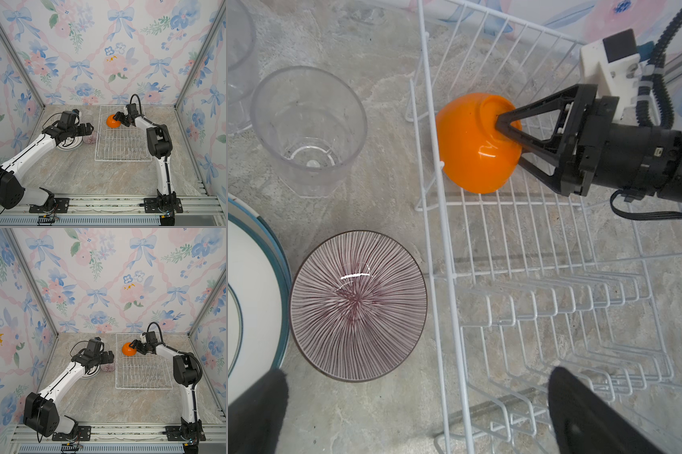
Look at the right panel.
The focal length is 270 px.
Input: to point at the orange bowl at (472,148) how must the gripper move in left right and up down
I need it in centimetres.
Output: right 6 cm; up 3 cm
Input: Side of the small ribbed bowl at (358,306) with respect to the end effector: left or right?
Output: left
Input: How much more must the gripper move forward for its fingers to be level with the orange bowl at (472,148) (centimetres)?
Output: 23 cm
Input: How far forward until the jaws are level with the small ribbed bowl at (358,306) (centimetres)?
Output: 15 cm
